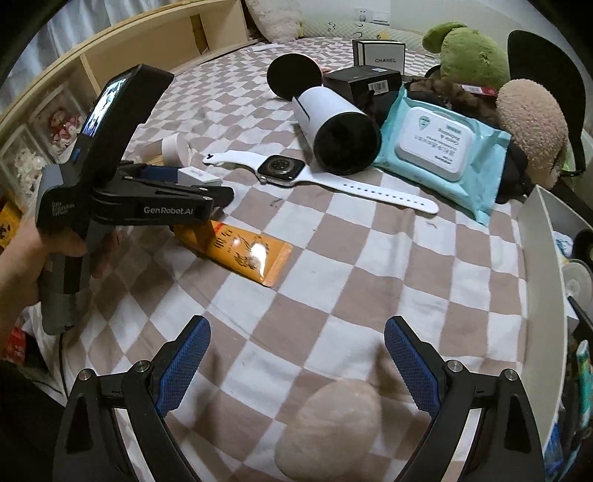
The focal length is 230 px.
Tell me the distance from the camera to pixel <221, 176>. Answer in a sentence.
That's 227 mm.
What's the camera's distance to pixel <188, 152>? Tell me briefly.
Estimated at 258 mm.
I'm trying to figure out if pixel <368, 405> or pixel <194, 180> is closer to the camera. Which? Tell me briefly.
Pixel <368, 405>, it seems.
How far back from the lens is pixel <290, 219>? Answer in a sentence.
Its depth is about 188 mm.
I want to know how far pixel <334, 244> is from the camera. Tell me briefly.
Maybe 170 mm.
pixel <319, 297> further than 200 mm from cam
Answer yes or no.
no
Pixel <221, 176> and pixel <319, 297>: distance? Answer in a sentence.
The distance is about 167 mm.
